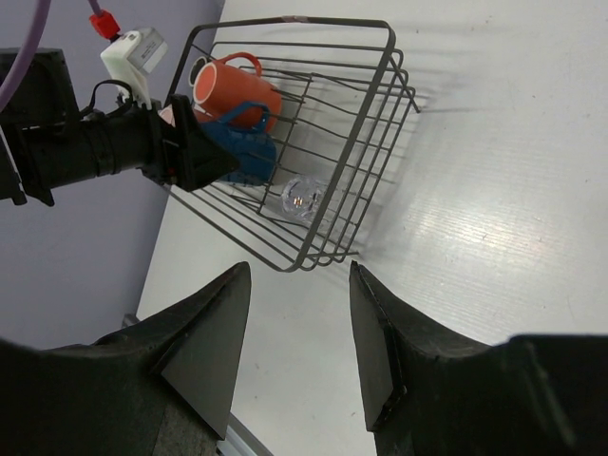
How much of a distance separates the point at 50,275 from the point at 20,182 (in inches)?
18.23

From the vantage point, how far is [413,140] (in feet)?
1.367

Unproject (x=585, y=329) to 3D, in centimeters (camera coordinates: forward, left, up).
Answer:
(28.5, -21.2, -8.0)

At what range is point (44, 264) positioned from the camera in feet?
2.237

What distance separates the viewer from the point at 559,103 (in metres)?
0.326

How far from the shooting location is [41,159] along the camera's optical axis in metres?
0.325

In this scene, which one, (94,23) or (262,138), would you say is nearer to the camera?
(94,23)

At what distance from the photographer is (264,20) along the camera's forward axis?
460 millimetres

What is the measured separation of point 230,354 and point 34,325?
77.3 cm

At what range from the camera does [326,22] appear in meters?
0.386

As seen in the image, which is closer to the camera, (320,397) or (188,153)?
(188,153)

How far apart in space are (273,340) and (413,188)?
274mm

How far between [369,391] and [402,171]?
0.350 meters

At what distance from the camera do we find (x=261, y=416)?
495 mm

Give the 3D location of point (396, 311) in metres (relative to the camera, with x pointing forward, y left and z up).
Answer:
(0.094, -0.021, -0.021)

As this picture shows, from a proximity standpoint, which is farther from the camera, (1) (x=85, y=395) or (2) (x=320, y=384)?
(2) (x=320, y=384)

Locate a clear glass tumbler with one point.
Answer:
[304, 199]

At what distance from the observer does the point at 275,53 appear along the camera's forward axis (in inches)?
24.32
